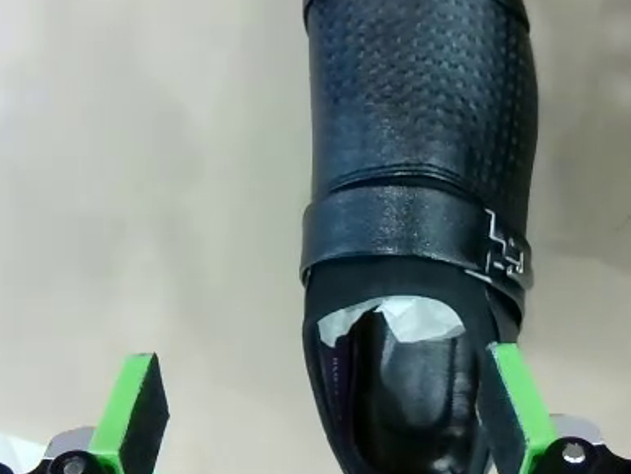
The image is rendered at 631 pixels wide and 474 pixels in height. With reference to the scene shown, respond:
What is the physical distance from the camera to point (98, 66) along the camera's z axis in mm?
289

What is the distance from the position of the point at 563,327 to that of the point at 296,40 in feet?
0.59

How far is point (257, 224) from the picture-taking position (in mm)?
291

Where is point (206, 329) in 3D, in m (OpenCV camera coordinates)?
(-0.060, 0.051, 0.322)

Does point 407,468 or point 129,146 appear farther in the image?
point 129,146

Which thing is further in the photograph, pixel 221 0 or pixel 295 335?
pixel 295 335

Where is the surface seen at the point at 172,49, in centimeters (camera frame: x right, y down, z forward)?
(-7.0, -9.0, 27.3)

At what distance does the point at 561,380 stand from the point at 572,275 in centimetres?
5.6

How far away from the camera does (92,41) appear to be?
0.936 feet

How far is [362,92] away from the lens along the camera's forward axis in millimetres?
196

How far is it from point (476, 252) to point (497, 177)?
0.03 m

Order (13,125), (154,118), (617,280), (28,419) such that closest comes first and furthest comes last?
(617,280) < (154,118) < (13,125) < (28,419)

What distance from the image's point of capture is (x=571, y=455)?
9.6 cm

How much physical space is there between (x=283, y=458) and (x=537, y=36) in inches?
10.45

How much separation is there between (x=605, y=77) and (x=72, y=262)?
0.990 ft

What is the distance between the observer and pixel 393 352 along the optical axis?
19.9 cm

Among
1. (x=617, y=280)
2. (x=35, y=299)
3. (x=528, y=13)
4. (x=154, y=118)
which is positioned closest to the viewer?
(x=528, y=13)

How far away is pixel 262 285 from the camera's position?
0.987 ft

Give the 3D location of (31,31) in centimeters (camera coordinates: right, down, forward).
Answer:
(-16.1, -11.3, 29.5)

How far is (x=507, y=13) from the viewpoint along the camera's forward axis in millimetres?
198

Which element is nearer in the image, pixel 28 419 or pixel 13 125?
pixel 13 125

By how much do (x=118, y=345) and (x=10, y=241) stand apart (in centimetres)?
9.9

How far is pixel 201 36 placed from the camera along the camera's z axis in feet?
0.87
